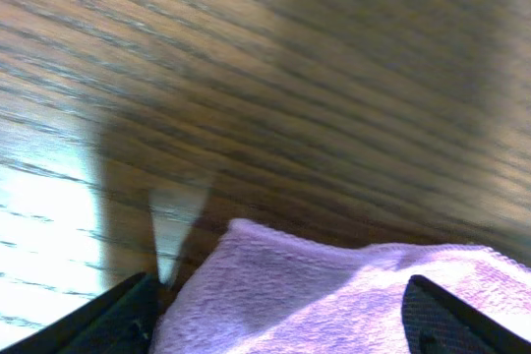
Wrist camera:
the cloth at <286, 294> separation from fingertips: 0.012 m
